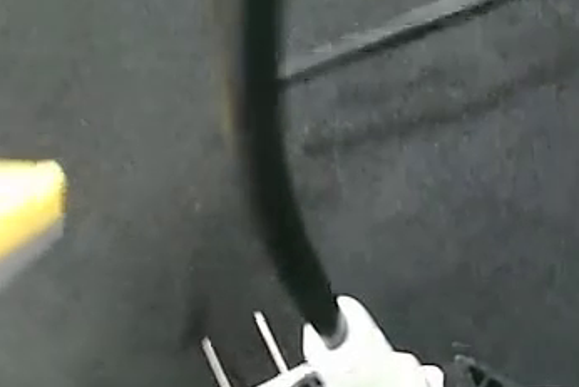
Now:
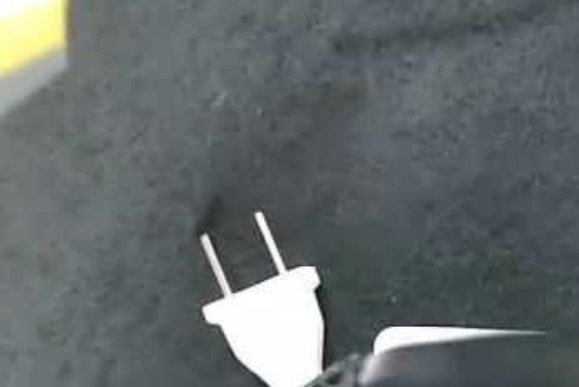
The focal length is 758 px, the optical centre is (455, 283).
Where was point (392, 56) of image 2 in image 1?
[363, 154]
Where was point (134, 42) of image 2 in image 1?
[116, 168]
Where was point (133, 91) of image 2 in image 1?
[116, 215]
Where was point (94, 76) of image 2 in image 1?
[79, 204]
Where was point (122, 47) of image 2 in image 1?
[105, 174]
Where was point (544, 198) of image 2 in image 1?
[528, 279]
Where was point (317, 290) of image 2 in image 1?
out of view
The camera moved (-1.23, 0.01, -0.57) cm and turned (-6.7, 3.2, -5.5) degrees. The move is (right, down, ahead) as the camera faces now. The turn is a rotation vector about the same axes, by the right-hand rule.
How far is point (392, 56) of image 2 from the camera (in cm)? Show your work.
Match in image 1: (363, 154)
Lens distortion: small
Corrected for the turn = (363, 154) rotated by (6.7, -3.2, 5.5) degrees = (334, 48)
Shift in x = 334 - 392 = -58 px
Pixels from centre = 334 - 455 = -121 px
Depth = (focal length * move right - pixels from centre * move ahead) / shift = (758 * (-1.23) - (-121) * (-0.57)) / (-58) = (-932.34 - 68.97) / (-58) = -1001.31 / (-58) = 17.3 cm
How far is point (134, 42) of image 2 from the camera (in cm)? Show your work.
Match in image 1: (116, 168)
Lens distortion: small
Corrected for the turn = (116, 168) rotated by (6.7, -3.2, 5.5) degrees = (71, 35)
Shift in x = 71 - 134 = -63 px
Pixels from centre = 71 - 455 = -384 px
Depth = (focal length * move right - pixels from centre * move ahead) / shift = (758 * (-1.23) - (-384) * (-0.57)) / (-63) = (-932.34 - 218.88) / (-63) = -1151.22 / (-63) = 18.3 cm
